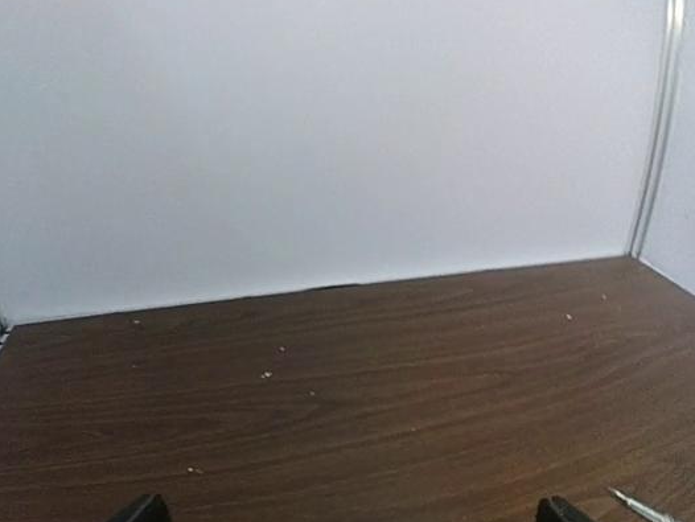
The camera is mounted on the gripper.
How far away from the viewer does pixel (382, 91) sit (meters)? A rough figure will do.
0.58
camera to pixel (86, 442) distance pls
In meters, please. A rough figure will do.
0.34
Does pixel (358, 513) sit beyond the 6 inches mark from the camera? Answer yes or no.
yes
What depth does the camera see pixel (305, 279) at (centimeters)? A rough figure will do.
65
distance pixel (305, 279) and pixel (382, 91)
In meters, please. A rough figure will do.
0.29
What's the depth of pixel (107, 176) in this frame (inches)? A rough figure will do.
20
